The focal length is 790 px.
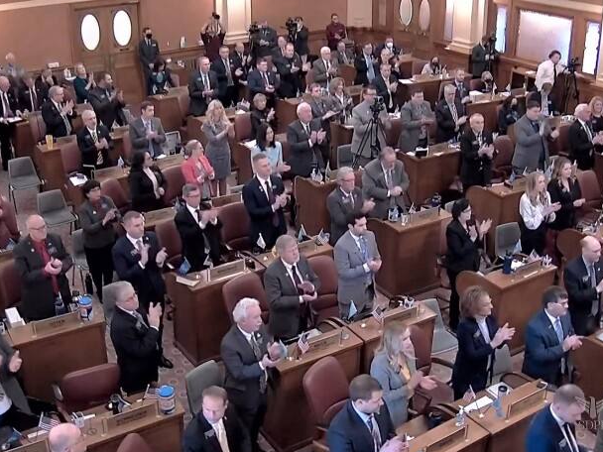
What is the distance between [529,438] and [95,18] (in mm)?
14271

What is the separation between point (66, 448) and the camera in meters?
4.77

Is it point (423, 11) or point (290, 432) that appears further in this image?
point (423, 11)

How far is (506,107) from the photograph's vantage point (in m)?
13.0

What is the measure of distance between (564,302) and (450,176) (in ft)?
16.7

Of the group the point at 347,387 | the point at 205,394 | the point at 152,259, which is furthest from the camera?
the point at 152,259

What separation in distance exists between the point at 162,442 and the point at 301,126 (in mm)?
5582

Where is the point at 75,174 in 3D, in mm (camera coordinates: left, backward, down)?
(2959, -10283, -670)

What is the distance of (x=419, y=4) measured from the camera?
1867cm

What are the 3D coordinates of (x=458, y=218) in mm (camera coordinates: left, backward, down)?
(-1587, -7969, -75)

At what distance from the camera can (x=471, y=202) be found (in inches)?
398

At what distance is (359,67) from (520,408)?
10503mm

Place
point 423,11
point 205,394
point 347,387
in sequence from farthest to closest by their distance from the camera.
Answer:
point 423,11 > point 347,387 > point 205,394

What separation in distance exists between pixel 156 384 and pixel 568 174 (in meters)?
5.12

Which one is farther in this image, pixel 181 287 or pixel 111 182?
pixel 111 182

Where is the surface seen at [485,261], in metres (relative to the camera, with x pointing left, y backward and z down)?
(-2.18, -9.37, 0.42)

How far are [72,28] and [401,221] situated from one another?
34.1ft

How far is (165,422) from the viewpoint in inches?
225

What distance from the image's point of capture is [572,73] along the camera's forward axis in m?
14.6

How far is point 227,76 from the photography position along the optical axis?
14.8 metres

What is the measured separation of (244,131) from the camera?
40.8ft

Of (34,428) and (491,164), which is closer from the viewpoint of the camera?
(34,428)

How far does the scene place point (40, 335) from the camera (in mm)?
6727
